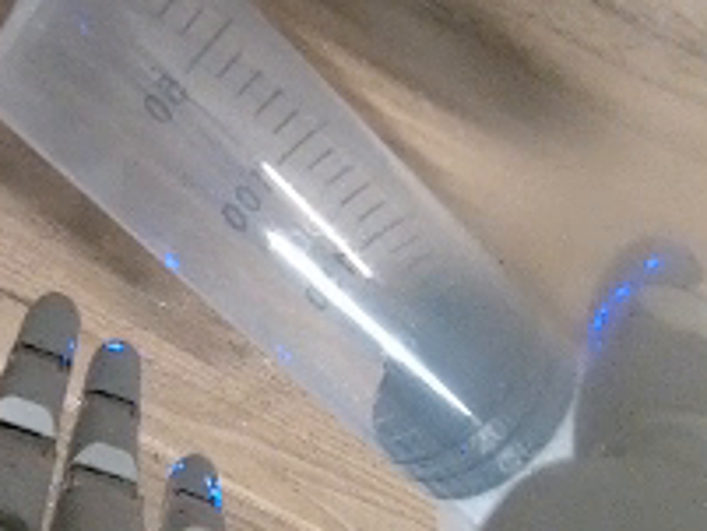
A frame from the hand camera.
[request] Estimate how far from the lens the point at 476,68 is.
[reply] Estimated at 7 inches.
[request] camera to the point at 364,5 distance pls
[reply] About 7 inches.
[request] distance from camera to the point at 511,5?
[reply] Close to 6 inches.
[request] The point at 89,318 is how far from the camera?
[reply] Looks like 10 inches.
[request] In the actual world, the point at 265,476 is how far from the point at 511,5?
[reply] ~7 inches
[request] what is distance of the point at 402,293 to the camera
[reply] It's roughly 7 inches from the lens.
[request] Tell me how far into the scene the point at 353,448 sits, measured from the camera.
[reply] Approximately 10 inches.
